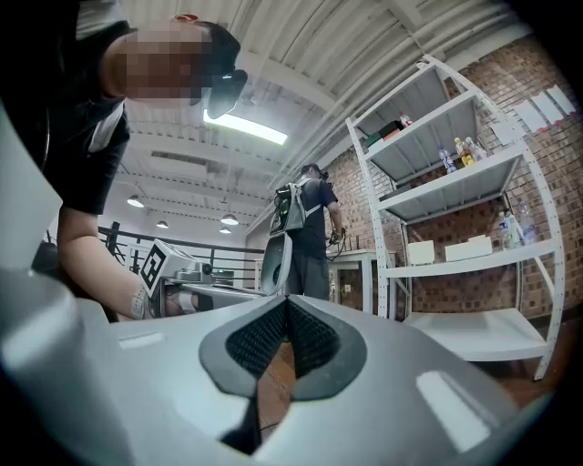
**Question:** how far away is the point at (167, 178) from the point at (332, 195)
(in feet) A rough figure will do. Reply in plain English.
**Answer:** It's about 15ft.

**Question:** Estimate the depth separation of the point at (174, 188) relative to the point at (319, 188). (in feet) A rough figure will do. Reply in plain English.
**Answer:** Depth difference is 7ft.

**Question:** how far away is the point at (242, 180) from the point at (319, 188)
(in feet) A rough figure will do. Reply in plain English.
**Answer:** Roughly 10ft.

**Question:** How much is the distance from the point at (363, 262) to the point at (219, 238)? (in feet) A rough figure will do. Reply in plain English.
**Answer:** About 17ft apart.

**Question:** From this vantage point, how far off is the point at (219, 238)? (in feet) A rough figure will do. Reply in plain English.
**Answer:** Roughly 17ft from the viewpoint.

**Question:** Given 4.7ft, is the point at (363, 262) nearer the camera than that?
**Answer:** yes

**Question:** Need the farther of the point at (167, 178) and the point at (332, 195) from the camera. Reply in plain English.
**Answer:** That's the point at (167, 178).

